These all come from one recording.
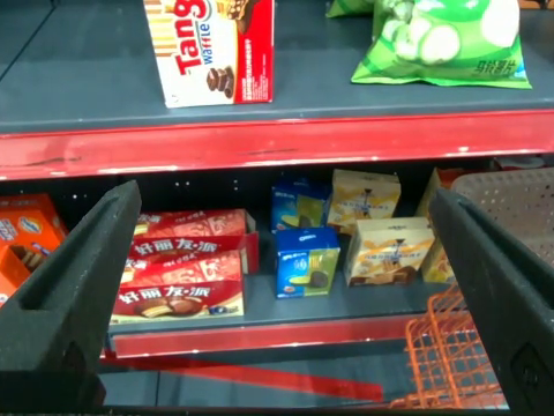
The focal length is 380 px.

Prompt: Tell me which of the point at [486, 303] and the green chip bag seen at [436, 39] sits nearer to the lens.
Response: point at [486, 303]

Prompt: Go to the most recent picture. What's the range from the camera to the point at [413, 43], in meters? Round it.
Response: 0.32

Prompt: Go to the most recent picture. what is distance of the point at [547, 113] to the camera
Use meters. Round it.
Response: 0.34

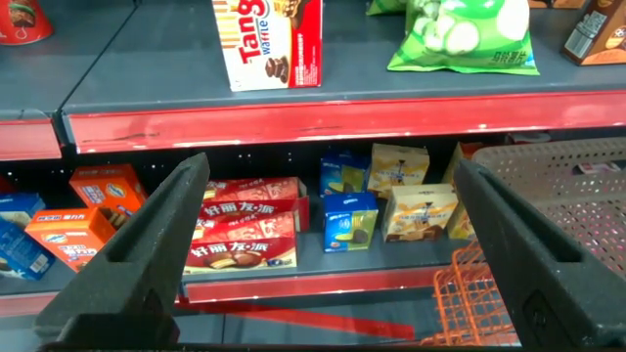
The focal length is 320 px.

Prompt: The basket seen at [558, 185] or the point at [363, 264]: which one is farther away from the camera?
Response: point at [363, 264]

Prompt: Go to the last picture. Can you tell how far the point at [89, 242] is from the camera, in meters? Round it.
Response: 0.52

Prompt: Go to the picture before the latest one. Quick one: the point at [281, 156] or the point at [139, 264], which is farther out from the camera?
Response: point at [139, 264]

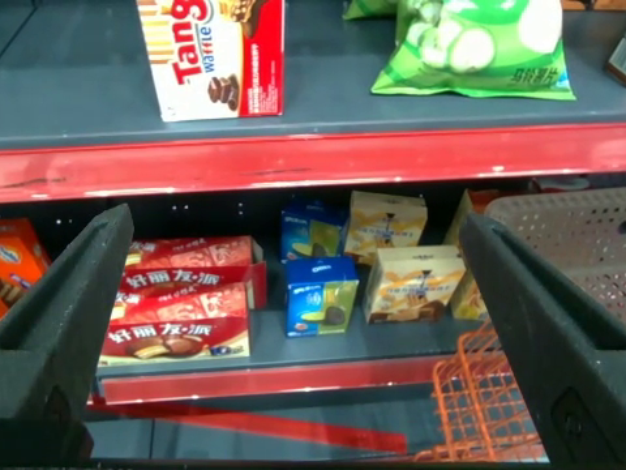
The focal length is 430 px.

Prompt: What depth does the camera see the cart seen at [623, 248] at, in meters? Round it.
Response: 0.44

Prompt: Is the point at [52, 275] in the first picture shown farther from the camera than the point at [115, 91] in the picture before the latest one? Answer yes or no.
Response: No

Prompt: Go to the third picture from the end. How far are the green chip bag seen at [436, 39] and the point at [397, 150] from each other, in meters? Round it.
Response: 0.10

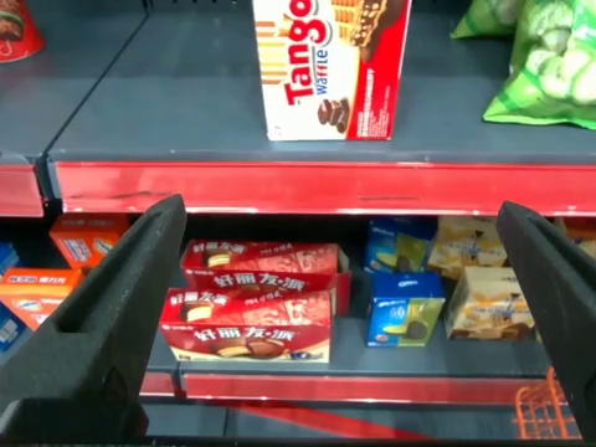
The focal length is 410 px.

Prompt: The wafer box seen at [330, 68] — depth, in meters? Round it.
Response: 0.26

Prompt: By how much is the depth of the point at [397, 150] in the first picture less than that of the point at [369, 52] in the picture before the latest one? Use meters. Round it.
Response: 0.07

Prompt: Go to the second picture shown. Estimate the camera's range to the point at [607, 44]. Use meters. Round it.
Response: 0.34

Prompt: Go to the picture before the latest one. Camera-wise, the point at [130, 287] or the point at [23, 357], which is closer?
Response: point at [23, 357]

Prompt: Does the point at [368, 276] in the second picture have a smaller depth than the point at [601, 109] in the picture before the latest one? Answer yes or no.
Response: No

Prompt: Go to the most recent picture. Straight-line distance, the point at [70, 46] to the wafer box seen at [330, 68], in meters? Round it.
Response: 0.32

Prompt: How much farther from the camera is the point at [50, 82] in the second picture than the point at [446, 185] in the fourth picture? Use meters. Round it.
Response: 0.06

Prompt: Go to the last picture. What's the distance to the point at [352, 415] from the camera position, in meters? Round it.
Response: 0.83

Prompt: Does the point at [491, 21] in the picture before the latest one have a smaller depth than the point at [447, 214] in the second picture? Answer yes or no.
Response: Yes

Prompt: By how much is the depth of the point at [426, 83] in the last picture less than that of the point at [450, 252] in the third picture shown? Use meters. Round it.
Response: 0.24

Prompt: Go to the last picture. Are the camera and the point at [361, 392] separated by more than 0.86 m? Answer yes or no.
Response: No

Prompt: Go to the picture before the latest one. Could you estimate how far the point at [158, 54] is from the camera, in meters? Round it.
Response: 0.27

